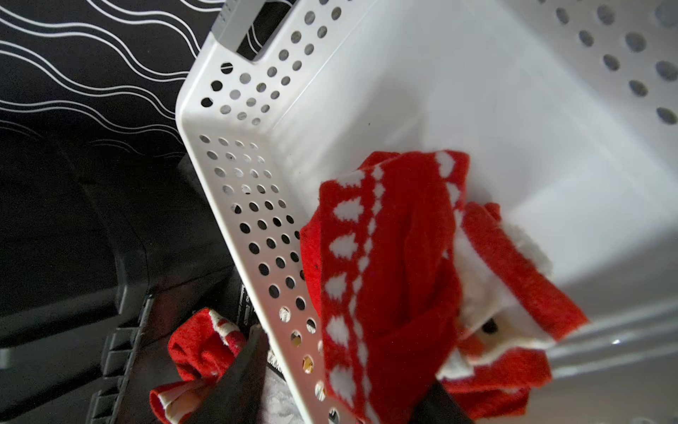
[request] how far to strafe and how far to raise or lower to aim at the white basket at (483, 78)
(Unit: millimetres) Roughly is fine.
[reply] Right by 94 millimeters, then up by 90 millimeters.
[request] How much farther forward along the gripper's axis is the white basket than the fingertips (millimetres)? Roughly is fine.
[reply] Approx. 102 millimeters.
